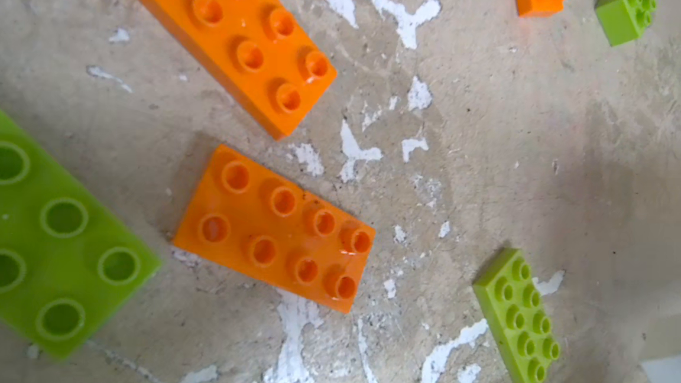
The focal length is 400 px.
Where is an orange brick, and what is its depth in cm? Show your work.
Location: (274, 230)
Edge pixels: (194, 193), (364, 268)
Apparent size = sqrt((364 - 194)^2 + (268 - 193)^2) = 186 px
Actual size: about 6.3 cm
Distance = focal length * actual size / apparent size = 400 * 6.3 / 186 = 13.5 cm
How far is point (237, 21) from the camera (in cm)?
12.5
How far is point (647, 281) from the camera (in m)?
0.313
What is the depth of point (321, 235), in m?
0.133
